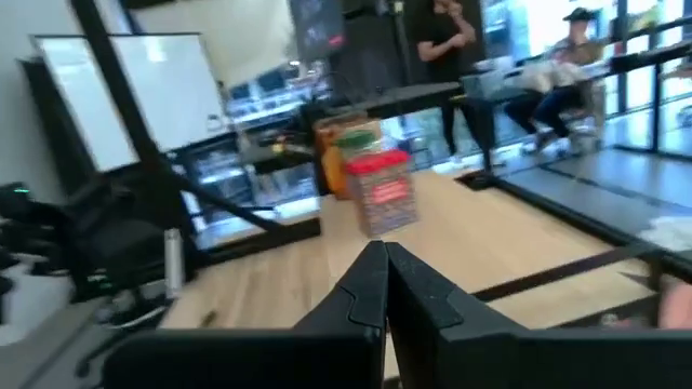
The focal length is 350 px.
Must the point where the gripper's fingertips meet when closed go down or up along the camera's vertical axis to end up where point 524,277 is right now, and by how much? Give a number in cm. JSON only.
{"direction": "down", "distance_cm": 4.6}

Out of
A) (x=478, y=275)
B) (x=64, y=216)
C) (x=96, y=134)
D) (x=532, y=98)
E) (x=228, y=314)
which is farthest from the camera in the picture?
(x=532, y=98)

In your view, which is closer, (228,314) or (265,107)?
(228,314)

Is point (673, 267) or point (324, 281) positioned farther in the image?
point (324, 281)

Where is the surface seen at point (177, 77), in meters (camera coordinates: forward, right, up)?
(3.043, -1.535, 1.047)

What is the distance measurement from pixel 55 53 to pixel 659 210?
3786 millimetres

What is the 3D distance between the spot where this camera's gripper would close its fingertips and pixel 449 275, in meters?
0.21

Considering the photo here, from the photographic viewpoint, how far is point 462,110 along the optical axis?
318.2 cm

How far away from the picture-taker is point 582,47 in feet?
9.51

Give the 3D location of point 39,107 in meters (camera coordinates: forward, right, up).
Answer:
(2.447, -2.220, 0.629)

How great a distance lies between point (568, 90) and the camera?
279.3cm

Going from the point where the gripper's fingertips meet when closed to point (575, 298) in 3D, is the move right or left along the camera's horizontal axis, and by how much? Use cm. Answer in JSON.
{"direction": "right", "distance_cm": 14.8}

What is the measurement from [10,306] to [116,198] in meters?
2.47

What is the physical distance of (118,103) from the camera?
68.4 centimetres

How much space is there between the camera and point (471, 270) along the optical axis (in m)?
0.30

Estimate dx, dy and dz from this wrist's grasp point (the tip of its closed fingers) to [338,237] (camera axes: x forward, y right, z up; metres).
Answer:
(0.313, -0.027, -0.031)

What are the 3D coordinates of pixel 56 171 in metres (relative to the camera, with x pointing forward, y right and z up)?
(2.541, -2.179, 0.184)

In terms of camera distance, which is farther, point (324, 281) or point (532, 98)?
point (532, 98)

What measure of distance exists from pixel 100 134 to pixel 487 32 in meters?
3.30

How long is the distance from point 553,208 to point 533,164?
117.49 inches

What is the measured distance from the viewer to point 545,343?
0.110 feet

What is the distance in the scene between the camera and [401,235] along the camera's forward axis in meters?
0.39

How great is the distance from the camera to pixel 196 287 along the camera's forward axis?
0.72 meters

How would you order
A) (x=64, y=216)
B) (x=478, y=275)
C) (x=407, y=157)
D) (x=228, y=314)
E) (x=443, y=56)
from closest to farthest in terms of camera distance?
(x=478, y=275)
(x=407, y=157)
(x=228, y=314)
(x=64, y=216)
(x=443, y=56)

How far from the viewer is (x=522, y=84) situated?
2.84m

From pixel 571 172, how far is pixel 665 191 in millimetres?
723

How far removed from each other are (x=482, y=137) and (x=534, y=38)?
117.8 cm
